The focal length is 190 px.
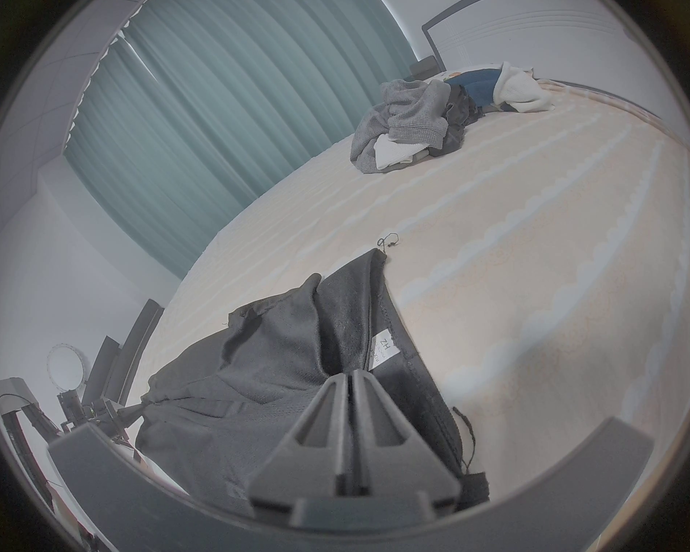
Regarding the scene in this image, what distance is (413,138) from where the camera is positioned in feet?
0.789

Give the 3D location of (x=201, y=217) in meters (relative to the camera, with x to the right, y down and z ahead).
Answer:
(-1.397, -0.572, 1.521)

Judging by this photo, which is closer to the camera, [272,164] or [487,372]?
[487,372]

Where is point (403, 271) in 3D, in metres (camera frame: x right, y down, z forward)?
(0.050, -0.004, 0.157)

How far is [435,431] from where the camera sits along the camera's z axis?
0.070 m

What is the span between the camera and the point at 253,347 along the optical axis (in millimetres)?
183

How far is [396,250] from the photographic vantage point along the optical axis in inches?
6.98

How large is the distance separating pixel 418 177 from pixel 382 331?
22.9 centimetres

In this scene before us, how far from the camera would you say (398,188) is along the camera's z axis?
0.250 meters

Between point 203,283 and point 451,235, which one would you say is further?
point 203,283

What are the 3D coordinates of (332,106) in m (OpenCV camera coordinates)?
(-0.091, -1.218, 1.070)

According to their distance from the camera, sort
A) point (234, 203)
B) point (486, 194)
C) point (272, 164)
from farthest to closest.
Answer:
point (234, 203)
point (272, 164)
point (486, 194)

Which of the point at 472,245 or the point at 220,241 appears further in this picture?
the point at 220,241

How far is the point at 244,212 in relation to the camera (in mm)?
1088

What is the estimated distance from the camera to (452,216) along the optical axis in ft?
0.540

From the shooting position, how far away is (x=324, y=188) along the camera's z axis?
1.403ft

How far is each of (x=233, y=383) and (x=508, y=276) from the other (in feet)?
0.811

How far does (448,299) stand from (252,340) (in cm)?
19.7

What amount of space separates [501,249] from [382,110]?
14.54 inches

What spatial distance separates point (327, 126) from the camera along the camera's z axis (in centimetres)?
117.1

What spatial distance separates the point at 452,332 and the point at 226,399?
0.215m

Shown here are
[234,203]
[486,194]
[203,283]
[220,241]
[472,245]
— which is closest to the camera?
[472,245]

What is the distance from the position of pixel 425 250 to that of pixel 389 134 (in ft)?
0.782
